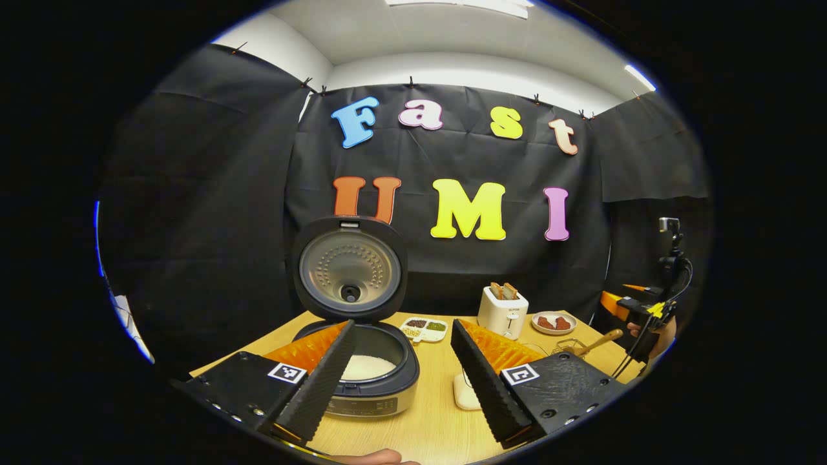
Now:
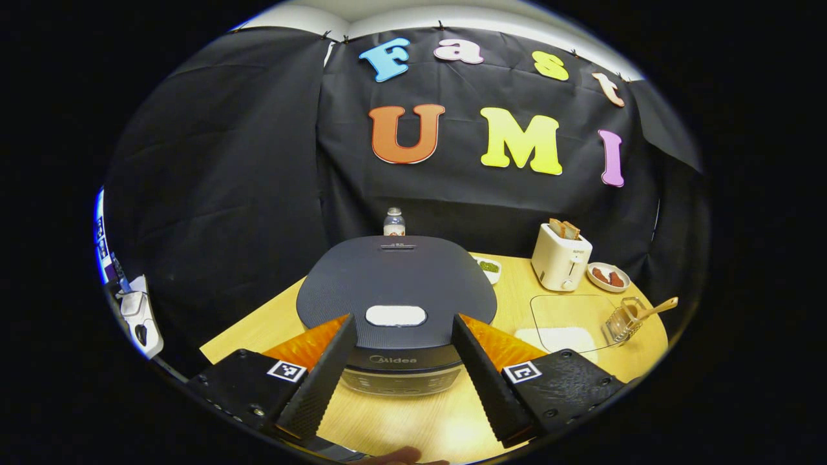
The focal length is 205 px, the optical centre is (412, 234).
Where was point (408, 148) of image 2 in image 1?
hidden
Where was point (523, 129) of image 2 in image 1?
[471, 199]
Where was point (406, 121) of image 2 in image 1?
[366, 193]
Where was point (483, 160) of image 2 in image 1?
[433, 232]
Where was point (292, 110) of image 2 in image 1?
[266, 170]
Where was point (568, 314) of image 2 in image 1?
hidden
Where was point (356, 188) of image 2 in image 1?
hidden
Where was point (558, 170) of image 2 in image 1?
[502, 236]
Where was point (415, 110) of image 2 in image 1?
[374, 182]
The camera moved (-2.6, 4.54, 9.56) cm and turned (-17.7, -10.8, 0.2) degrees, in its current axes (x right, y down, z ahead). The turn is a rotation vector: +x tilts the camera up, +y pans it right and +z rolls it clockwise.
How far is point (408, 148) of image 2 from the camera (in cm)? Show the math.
Same point in image 1: hidden, so can't triangulate
Depth by eye ≈ 73.9 cm
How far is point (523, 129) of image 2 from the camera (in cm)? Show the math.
Same point in image 1: (471, 199)
Lens distortion: too large to triangulate
Depth by eye ≈ 62.5 cm
